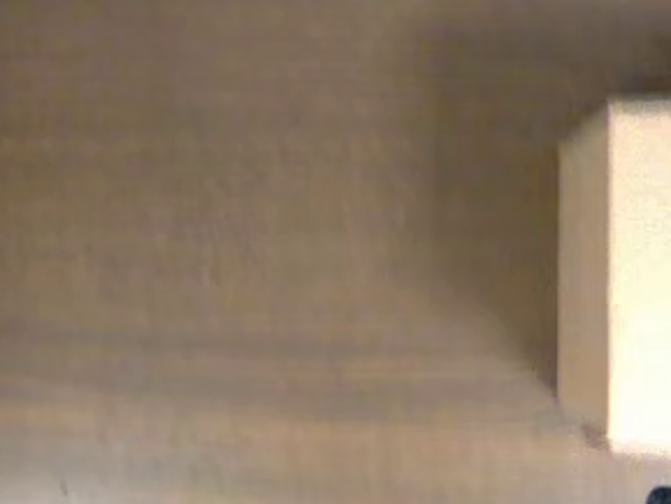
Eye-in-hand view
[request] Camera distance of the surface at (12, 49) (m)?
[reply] Maybe 0.445 m.
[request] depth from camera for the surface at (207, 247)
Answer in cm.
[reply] 42.8 cm or so.
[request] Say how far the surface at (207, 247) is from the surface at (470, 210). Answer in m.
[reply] It's about 0.147 m.
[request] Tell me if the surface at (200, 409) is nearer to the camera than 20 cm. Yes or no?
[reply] no
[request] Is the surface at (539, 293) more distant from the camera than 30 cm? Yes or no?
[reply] yes
